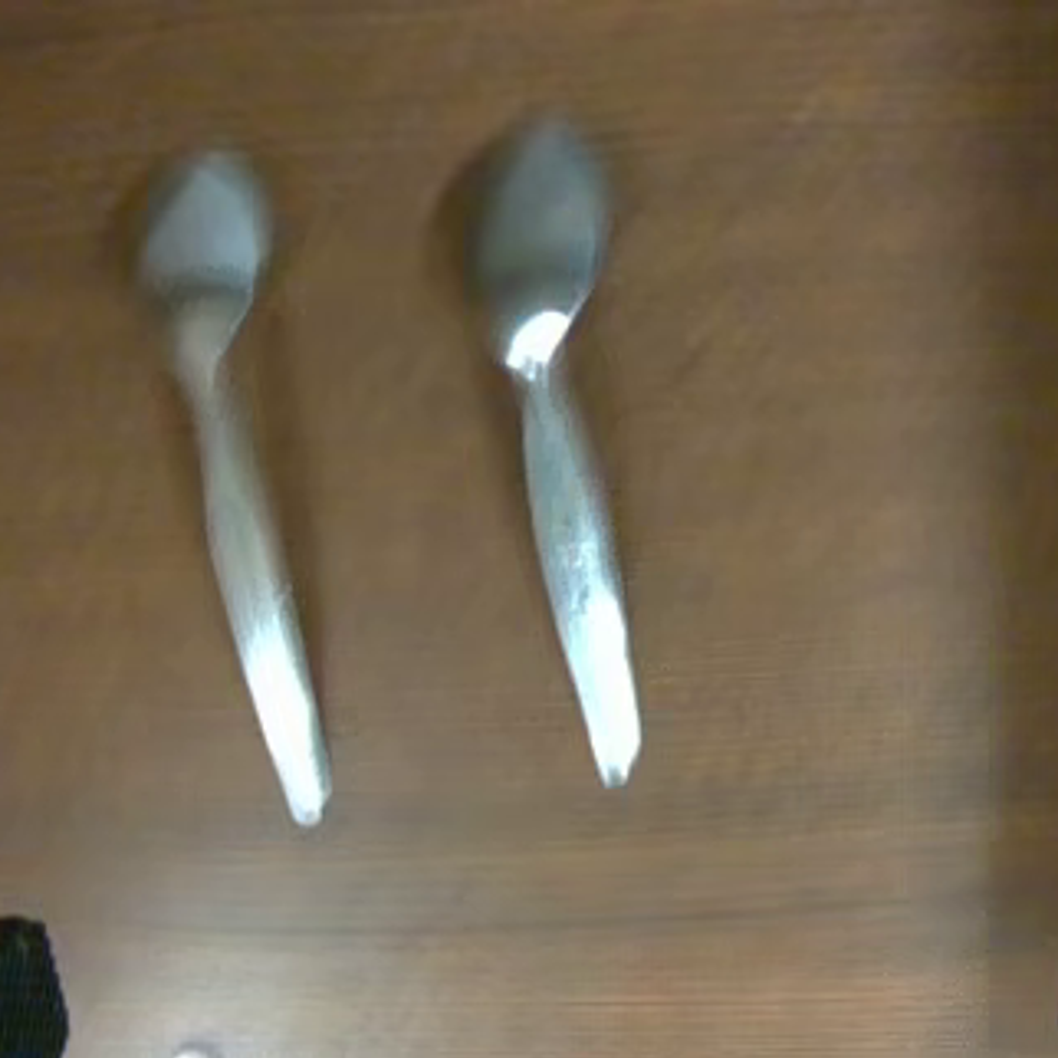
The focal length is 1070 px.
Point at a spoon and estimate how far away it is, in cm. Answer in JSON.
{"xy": [208, 225], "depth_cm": 21.4}
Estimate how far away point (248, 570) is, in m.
0.228
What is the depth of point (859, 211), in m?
0.202
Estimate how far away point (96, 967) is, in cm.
25.2
